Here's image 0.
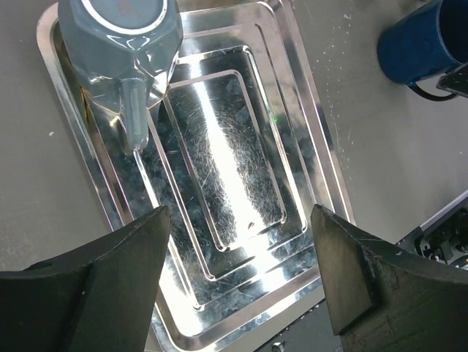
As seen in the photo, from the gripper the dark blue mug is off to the right.
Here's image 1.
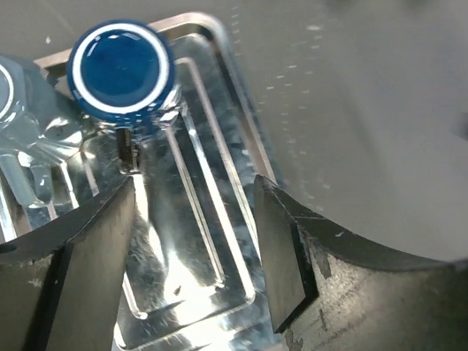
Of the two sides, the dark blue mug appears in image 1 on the left.
